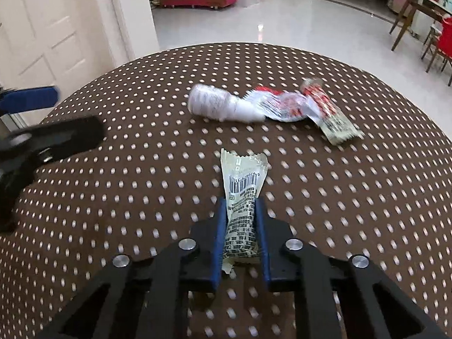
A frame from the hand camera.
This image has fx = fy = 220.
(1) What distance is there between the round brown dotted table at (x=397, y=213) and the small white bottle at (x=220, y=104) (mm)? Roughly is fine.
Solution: 152 mm
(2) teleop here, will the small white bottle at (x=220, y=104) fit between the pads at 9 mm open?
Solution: no
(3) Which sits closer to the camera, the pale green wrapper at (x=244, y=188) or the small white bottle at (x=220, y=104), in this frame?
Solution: the pale green wrapper
